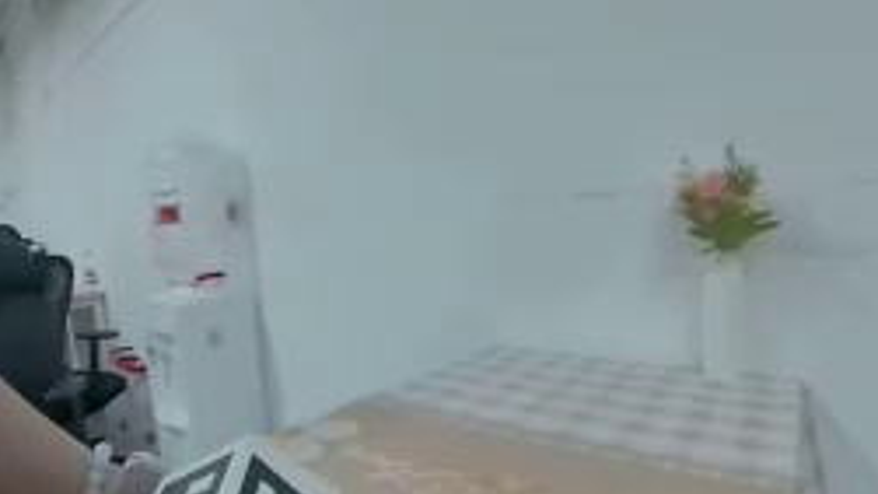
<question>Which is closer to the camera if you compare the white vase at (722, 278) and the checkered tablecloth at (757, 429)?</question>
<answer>The checkered tablecloth.</answer>
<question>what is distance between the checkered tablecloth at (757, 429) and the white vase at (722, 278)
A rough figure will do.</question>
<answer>24 centimeters.</answer>
